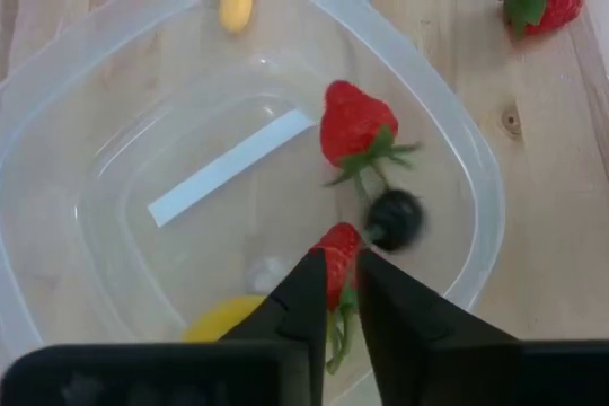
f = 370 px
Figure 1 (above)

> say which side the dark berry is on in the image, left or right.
Right.
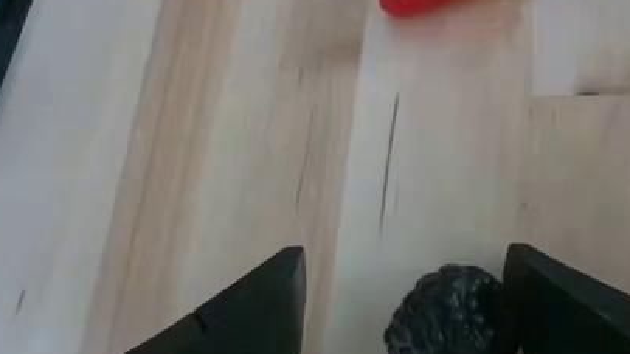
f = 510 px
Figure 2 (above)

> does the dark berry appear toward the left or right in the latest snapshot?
Right.
